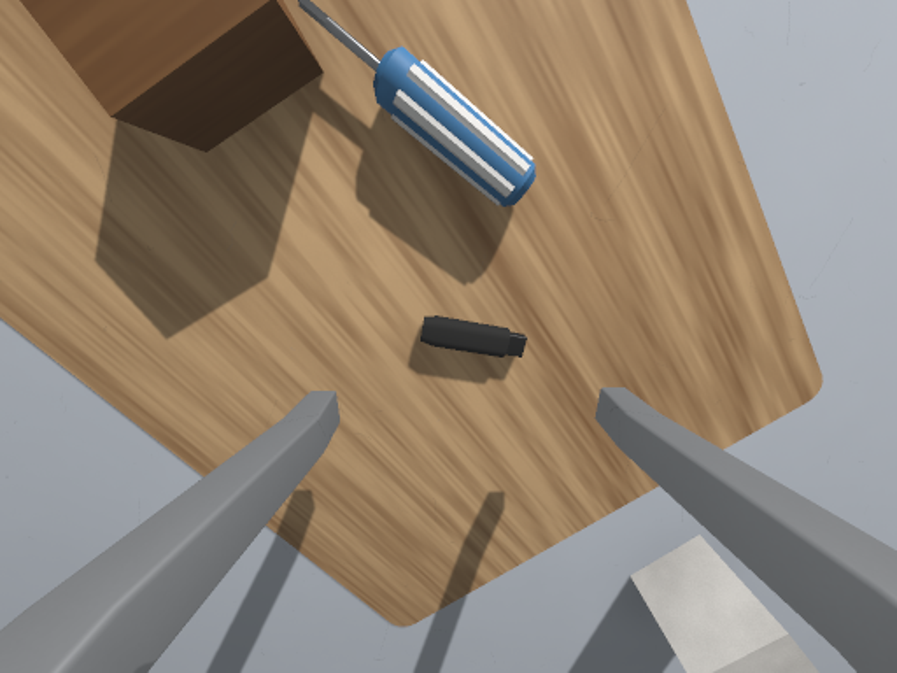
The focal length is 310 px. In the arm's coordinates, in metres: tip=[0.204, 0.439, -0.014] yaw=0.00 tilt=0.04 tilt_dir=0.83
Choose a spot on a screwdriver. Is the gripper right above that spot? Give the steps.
Screwdriver: pixel (442, 118)
Going straight down, the gripper lands at: (460, 364)
Offset right in the picture: about -0.009 m
Offset up in the picture: about 0.100 m
Picture right, in the arm's axes = (cos(yaw), sin(yaw)) = (cos(0.00), sin(0.00)) = (1.000, 0.000)
Picture up, in the arm's axes = (-sin(yaw), cos(yaw)) = (0.000, 1.000)
Move = offset right * picture right + offset up * picture up = -0.009 * (1.000, 0.000) + 0.100 * (0.000, 1.000) = (-0.009, 0.100) m
Goal = tip + move = (0.204, 0.439) + (-0.009, 0.100) = (0.195, 0.539) m
Length of the move = sqrt((-0.009)^2 + 0.100^2) = 0.100 m
Lined up (within 0.02 m)? 0.100 >= 0.02, so no
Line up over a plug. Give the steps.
Plug: pixel (472, 337)
Going straight down, the gripper lands at: (460, 364)
Offset right in the picture: about 0.005 m
Offset up in the picture: about 0.017 m
Picture right, in the arm's axes = (cos(yaw), sin(yaw)) = (cos(0.00), sin(0.00)) = (1.000, 0.000)
Picture up, in the arm's axes = (-sin(yaw), cos(yaw)) = (0.000, 1.000)
Move = offset right * picture right + offset up * picture up = 0.005 * (1.000, 0.000) + 0.017 * (0.000, 1.000) = (0.005, 0.017) m
Goal = tip + move = (0.204, 0.439) + (0.005, 0.017) = (0.209, 0.456) m
Length of the move = sqrt(0.005^2 + 0.017^2) = 0.018 m
Already lined up (within 0.02 m)? 0.018 < 0.02, so yes
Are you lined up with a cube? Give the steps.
Cube: pixel (715, 616)
Going straight down, the gripper lands at: (460, 364)
Offset right in the picture: about 0.142 m
Offset up in the picture: about -0.140 m
Picture right, in the arm's axes = (cos(yaw), sin(yaw)) = (cos(0.00), sin(0.00)) = (1.000, 0.000)
Picture up, in the arm's axes = (-sin(yaw), cos(yaw)) = (0.000, 1.000)
Move = offset right * picture right + offset up * picture up = 0.142 * (1.000, 0.000) + (-0.140) * (0.000, 1.000) = (0.142, -0.140) m
Goal = tip + move = (0.204, 0.439) + (0.142, -0.140) = (0.346, 0.299) m
Length of the move = sqrt(0.142^2 + (-0.140)^2) = 0.199 m
Lined up (within 0.02 m)? 0.199 >= 0.02, so no
